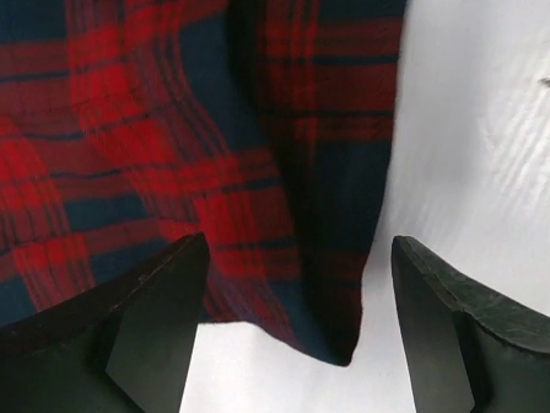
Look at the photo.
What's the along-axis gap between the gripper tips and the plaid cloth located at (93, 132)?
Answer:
Approximately 49 millimeters.
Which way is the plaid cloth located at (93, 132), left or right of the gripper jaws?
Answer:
Left.
